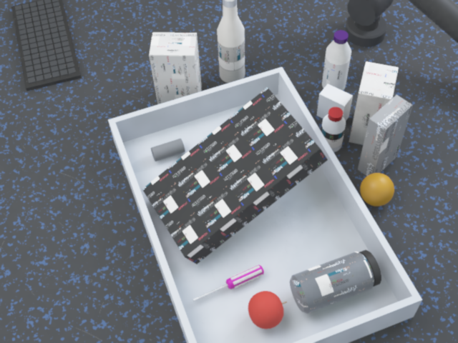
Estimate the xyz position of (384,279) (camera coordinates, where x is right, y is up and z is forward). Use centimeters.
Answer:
(29.3, -20.3, 123.3)

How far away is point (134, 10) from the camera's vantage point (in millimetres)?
1691

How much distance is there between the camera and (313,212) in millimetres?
1322

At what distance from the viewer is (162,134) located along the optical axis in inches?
57.03

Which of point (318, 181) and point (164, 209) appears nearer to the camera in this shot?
point (164, 209)

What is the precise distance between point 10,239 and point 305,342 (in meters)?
0.624

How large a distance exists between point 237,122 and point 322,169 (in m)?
0.225

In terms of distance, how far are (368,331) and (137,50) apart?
871 mm

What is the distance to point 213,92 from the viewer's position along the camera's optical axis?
4.662 ft

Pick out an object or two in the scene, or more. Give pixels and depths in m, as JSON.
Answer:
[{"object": "keyboard", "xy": [44, 43], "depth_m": 1.609}, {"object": "cylinder", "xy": [167, 149], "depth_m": 1.388}]

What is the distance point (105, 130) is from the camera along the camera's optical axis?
146.4 cm

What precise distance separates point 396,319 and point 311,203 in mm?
292

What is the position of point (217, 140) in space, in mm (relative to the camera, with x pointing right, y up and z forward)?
(-23, 61, 1280)

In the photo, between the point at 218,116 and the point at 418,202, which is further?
the point at 218,116

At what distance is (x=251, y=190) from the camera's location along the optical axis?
121.1 centimetres

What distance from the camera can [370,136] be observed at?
1.277 metres

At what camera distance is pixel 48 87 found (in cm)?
154.4

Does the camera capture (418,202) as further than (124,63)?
No
